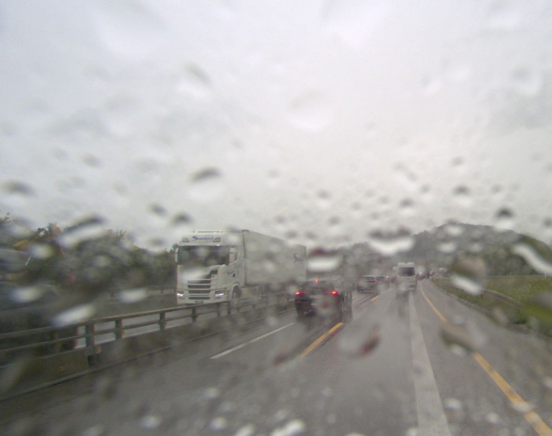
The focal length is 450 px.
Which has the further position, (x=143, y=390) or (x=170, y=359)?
(x=170, y=359)

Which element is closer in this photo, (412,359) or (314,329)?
(412,359)

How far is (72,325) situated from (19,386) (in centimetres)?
132

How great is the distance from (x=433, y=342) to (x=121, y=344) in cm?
607

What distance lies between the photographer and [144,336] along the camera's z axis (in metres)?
9.44

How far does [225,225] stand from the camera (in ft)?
81.0

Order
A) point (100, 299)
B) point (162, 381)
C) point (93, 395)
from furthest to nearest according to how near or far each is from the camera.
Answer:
point (162, 381) → point (100, 299) → point (93, 395)

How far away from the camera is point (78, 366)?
8150 mm

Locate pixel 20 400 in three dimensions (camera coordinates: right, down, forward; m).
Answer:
(-3.12, 2.35, 6.67)

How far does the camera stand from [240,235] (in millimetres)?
25180

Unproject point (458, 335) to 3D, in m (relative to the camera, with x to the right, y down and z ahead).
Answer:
(4.25, 2.68, 9.70)

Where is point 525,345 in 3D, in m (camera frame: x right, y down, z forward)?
(4.99, 2.48, 7.93)

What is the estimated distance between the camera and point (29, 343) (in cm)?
735

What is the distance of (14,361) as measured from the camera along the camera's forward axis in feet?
25.3

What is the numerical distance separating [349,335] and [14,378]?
1106 centimetres

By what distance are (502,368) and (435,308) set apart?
12180mm

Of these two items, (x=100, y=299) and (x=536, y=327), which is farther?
(x=536, y=327)

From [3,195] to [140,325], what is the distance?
458 centimetres

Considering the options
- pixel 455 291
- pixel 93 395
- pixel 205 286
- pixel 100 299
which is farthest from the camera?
pixel 455 291

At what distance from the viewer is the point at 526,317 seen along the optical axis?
12.4 metres

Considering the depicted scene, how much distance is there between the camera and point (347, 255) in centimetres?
1617

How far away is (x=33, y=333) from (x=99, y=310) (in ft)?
5.99

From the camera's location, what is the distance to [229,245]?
2416 cm
